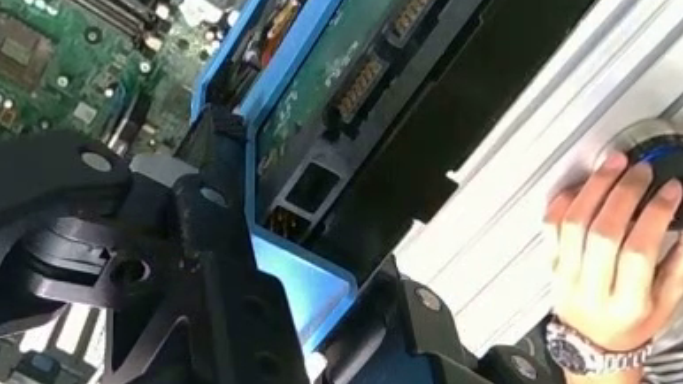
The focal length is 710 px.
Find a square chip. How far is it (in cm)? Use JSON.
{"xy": [18, 55], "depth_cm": 46.1}
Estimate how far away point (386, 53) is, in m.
0.115
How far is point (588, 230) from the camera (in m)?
0.467
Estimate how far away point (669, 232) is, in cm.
46.3
